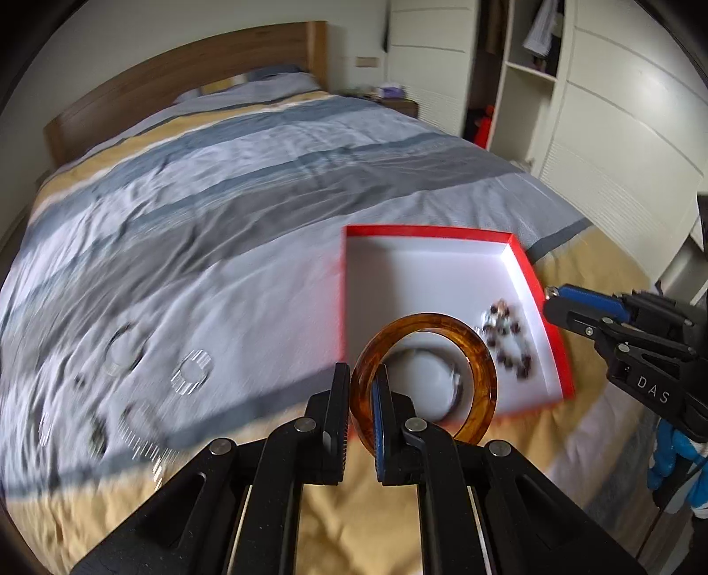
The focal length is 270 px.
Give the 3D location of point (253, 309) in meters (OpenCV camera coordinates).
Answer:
(-0.109, 0.008, 0.266)

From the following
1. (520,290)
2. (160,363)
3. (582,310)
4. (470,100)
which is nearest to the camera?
(582,310)

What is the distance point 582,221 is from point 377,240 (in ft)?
1.496

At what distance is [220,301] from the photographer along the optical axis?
27.2cm

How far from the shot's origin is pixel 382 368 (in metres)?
0.117

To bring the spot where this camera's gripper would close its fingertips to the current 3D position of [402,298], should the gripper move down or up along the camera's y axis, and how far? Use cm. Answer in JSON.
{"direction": "up", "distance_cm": 3.8}

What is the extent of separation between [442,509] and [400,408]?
0.049 metres

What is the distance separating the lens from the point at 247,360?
0.231 meters

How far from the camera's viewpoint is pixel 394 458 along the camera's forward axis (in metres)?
0.071

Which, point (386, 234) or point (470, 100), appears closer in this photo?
point (386, 234)

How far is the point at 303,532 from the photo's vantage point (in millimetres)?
145

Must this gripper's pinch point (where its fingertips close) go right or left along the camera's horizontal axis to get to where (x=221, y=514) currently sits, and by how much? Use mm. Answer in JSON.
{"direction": "left", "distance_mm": 33}

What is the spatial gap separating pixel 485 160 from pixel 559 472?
62.9 centimetres

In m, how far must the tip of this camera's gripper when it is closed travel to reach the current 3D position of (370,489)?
0.115

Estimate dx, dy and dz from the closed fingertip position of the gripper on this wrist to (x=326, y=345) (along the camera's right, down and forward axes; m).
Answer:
(-0.030, 0.005, 0.115)

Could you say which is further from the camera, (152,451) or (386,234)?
(386,234)

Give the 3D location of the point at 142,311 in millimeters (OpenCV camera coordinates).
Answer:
(-269, 12, 258)

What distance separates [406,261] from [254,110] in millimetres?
1116

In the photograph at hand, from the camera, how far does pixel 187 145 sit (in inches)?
26.33

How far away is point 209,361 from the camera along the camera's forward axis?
0.228 metres

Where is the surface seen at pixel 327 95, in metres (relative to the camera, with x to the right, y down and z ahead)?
(-0.157, -0.986, 1.027)

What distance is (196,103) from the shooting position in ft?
2.928

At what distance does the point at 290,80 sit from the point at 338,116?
2.242 feet

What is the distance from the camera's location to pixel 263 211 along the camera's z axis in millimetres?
378

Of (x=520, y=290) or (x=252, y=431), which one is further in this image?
(x=520, y=290)

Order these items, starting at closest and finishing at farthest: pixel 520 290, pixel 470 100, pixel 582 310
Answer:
pixel 582 310 → pixel 520 290 → pixel 470 100

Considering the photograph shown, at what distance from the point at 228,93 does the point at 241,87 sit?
7.8 centimetres
